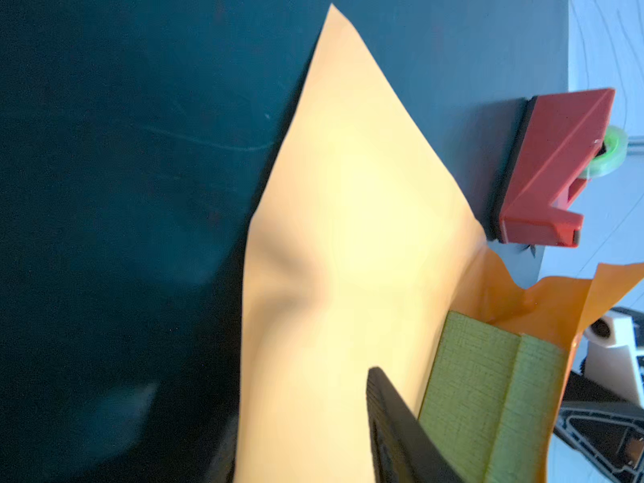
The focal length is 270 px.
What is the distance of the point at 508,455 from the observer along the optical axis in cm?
19.0

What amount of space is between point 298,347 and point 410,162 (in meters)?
0.107

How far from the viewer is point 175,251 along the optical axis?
72 millimetres

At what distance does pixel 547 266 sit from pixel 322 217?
0.818 m

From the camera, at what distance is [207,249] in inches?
3.10

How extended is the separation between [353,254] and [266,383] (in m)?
0.063

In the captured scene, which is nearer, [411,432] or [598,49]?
[411,432]

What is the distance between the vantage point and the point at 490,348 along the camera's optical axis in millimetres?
215

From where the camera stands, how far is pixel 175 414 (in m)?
0.081

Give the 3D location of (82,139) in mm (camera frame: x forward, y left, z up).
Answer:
(55, 51, 20)

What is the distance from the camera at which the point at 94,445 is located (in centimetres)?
6.7

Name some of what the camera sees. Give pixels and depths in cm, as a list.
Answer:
- box [480,384]: 21.2 cm
- red dispenser [556,166]: 26.9 cm
- dark teal mat [95,166]: 5.7 cm
- paper [347,230]: 12.2 cm

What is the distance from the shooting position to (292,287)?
10.5 cm

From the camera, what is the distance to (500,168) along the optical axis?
0.282 meters

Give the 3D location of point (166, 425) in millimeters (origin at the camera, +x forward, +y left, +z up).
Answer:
(80, 46, -51)

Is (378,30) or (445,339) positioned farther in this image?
(445,339)

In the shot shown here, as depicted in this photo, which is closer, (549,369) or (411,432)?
(411,432)

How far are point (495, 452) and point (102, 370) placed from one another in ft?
0.784
